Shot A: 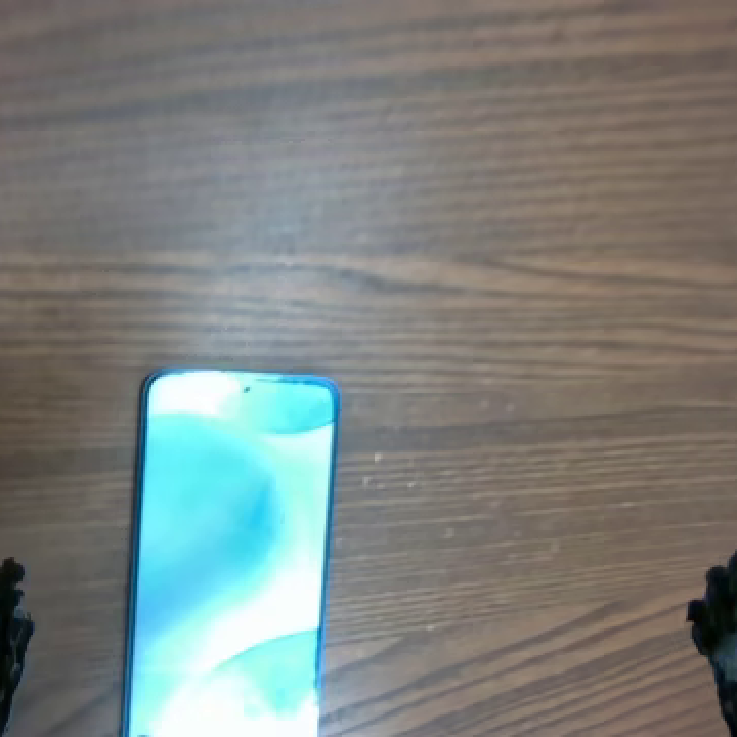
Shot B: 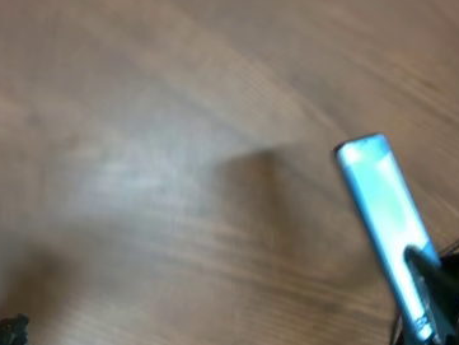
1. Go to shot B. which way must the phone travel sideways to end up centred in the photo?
left
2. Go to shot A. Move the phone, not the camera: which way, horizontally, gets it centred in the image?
right
